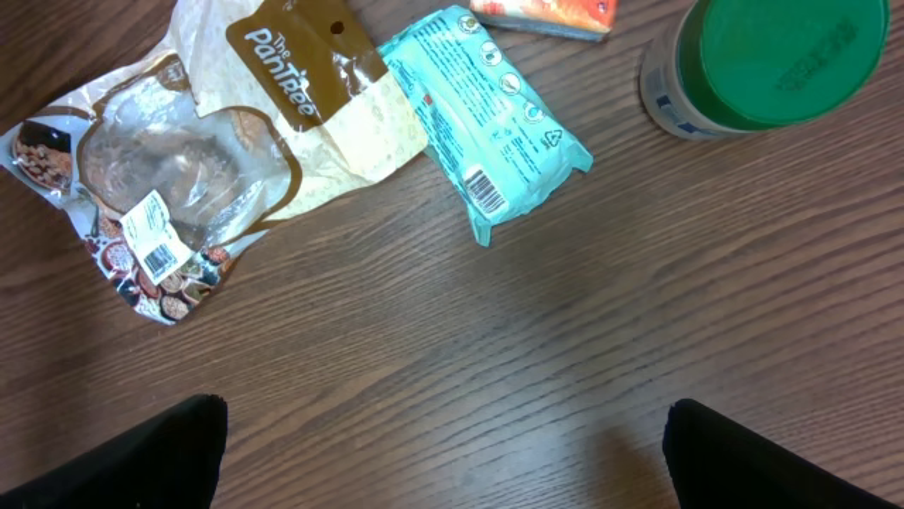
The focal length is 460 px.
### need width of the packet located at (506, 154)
Edge to edge, the packet located at (506, 154) spans 2.5 inches.

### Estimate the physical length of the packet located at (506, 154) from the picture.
Based on the photo, the length of the packet located at (506, 154) is estimated at 4.7 inches.

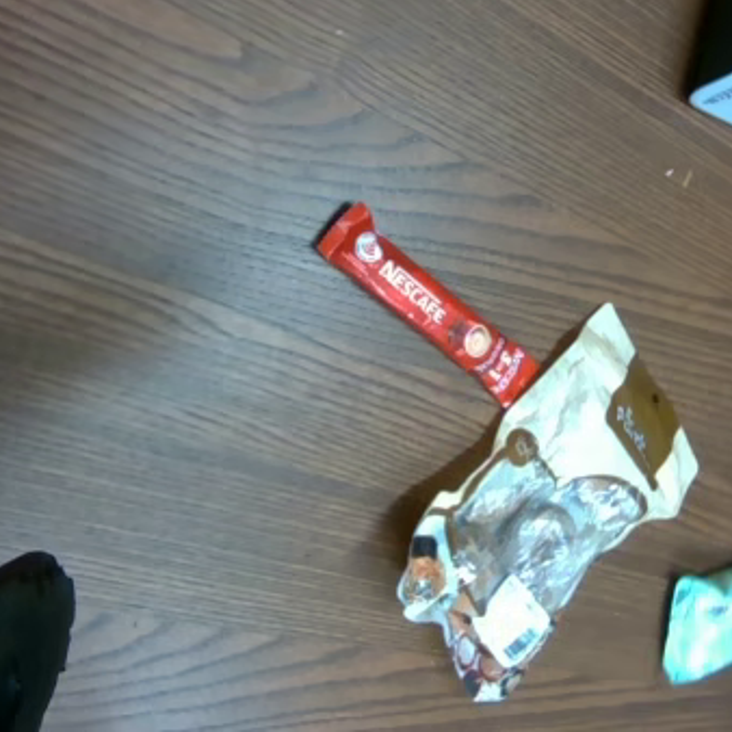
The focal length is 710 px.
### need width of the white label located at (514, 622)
Edge to edge, the white label located at (514, 622) spans 1.5 inches.

